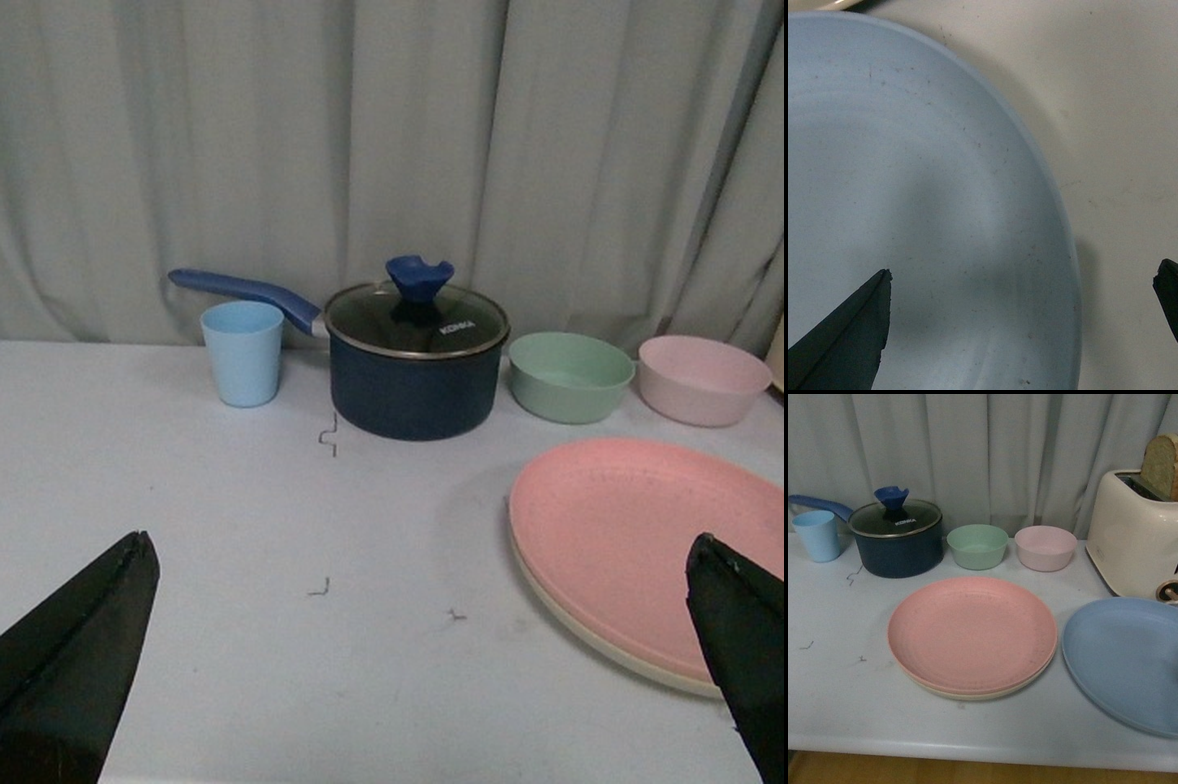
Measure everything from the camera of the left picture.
Checking: how far is the pink plate seen at [675, 533] from my camera right now? Answer in a sentence.
=> The camera sees the pink plate seen at [675, 533] at a depth of 48.8 centimeters.
Which sits in front relative to the camera, the spot at pixel [644, 501] or the spot at pixel [547, 643]? Answer in a sentence.
=> Comparing the spot at pixel [644, 501] with the spot at pixel [547, 643], the nearer to the camera is the spot at pixel [547, 643].
how far is the spot at pixel [36, 59] from the spot at pixel [218, 273] in real life
Answer in a sentence.
=> Measured point to point, the spot at pixel [218, 273] and the spot at pixel [36, 59] are 23.9 centimeters apart.
How far are the spot at pixel [547, 643] and the pink plate seen at [675, 533] from each other? Answer in a sentence.
=> The actual distance between the spot at pixel [547, 643] and the pink plate seen at [675, 533] is close to 14.9 centimeters.
Which has the lower depth value, the spot at pixel [36, 59] or the spot at pixel [218, 273]? Answer in a sentence.
=> Of the spot at pixel [36, 59] and the spot at pixel [218, 273], the lower depth value goes to the spot at pixel [36, 59].
How far from the camera would you say the spot at pixel [494, 252] is? Answer in a sentence.
=> In camera coordinates, the spot at pixel [494, 252] has a depth of 65.5 centimeters.
Which of the two, the spot at pixel [139, 61] or the spot at pixel [630, 200], is further from the camera? Answer in a sentence.
=> Between the spot at pixel [139, 61] and the spot at pixel [630, 200], the greater distance from the camera belongs to the spot at pixel [630, 200].
